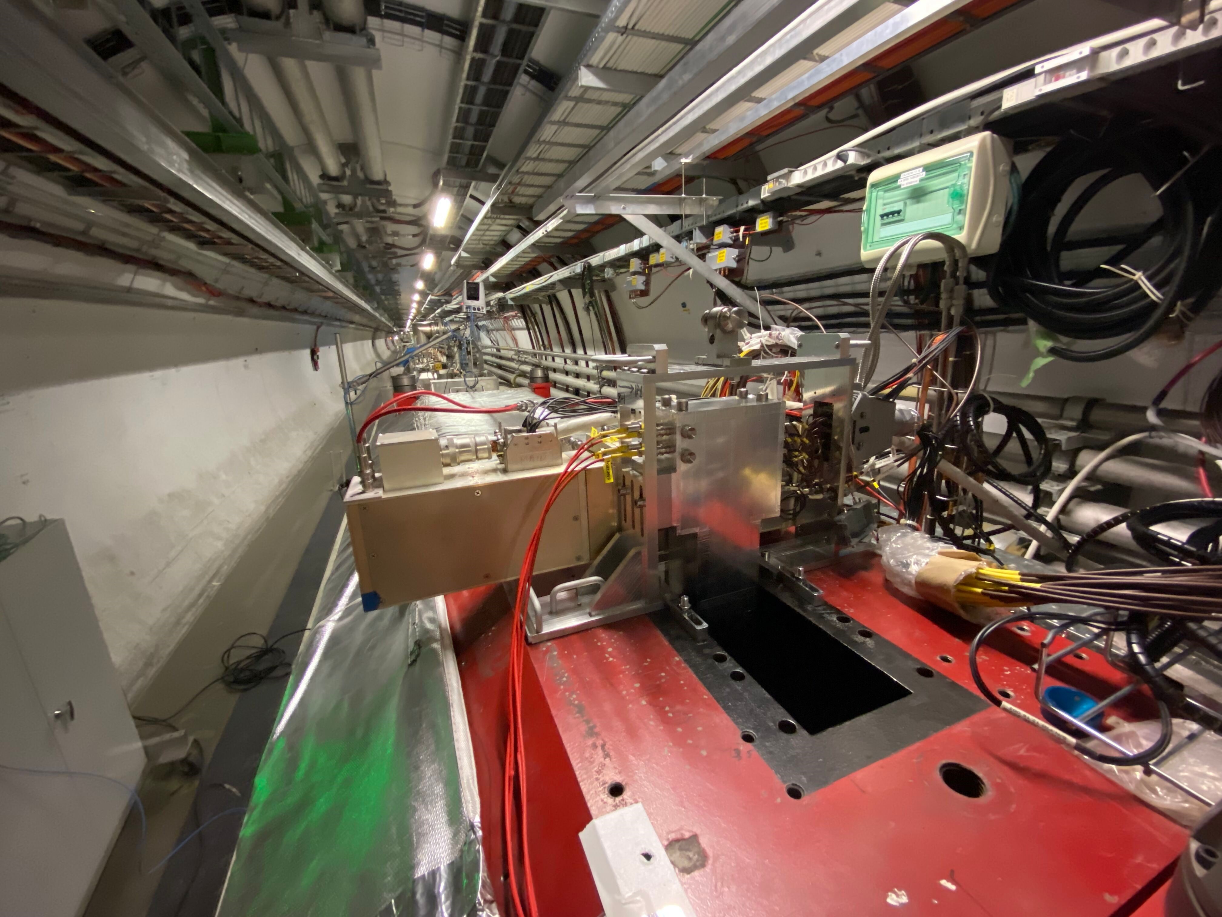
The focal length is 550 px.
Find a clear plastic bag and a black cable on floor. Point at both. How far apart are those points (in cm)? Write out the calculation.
Clear plastic bag: at (906, 555), depth ≈ 101.4 cm
Black cable on floor: at (241, 669), depth ≈ 167.4 cm
Difference in the image plane ≈ 173.5 cm
Depth difference = 167.4 − 101.4 = 66.0 cm
Distance = √(difference in the image plane² + depth difference²) = √(173.5² + 66.0²) = 185.6 cm
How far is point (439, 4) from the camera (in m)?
1.476
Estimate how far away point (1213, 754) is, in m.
0.681
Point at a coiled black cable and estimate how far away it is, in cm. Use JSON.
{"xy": [1094, 289], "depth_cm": 110.5}
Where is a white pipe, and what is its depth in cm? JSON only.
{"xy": [1084, 476], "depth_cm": 123.6}
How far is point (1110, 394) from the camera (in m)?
1.274
